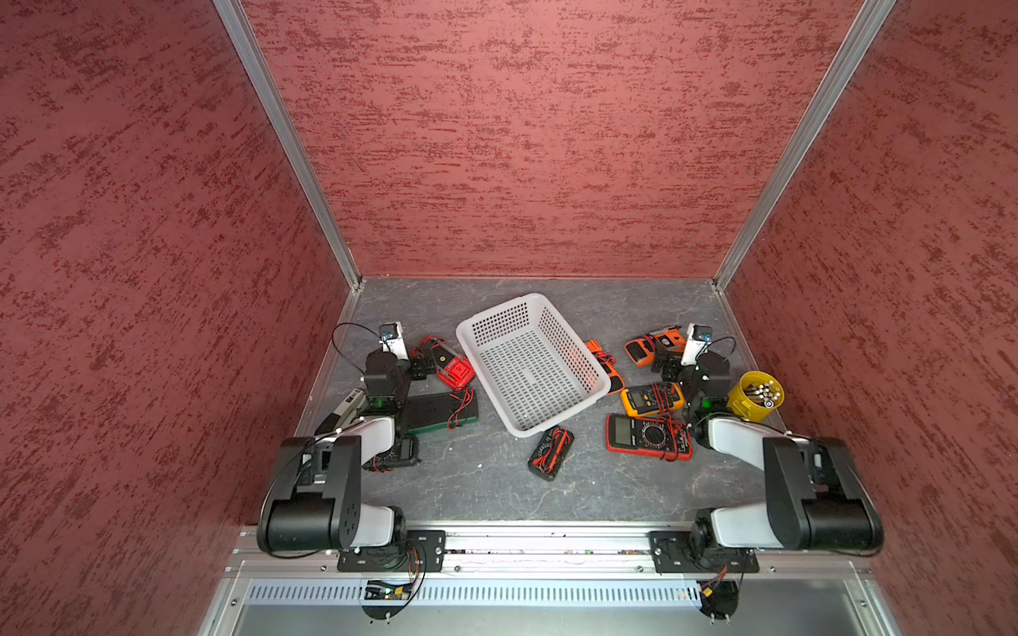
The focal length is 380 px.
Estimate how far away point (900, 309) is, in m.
0.68
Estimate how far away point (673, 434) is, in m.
0.87
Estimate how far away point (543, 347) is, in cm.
105.5
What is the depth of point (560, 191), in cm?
102.2
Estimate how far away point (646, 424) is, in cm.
89.5
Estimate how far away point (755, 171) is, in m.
0.98
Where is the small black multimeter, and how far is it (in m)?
(408, 451), 0.844 m
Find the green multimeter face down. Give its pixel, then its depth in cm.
(425, 412), 91.5 cm
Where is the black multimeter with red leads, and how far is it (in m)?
(545, 461), 0.822 m
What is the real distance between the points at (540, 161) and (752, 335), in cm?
78.7
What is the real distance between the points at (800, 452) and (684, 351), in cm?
35.8
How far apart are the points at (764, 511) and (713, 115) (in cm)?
80.7
